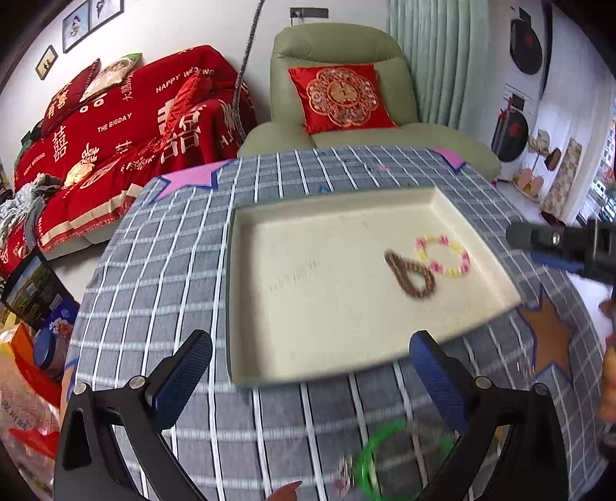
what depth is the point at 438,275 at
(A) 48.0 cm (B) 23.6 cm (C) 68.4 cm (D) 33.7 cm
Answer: (B)
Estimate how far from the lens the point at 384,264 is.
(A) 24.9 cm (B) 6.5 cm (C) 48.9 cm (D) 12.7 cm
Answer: (A)
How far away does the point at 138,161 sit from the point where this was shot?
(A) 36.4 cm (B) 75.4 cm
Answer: (B)
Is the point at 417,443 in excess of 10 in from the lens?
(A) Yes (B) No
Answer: (B)
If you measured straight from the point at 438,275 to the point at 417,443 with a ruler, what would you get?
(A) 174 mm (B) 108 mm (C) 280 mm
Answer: (A)
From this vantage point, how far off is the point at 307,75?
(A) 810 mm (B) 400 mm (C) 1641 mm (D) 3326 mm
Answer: (A)
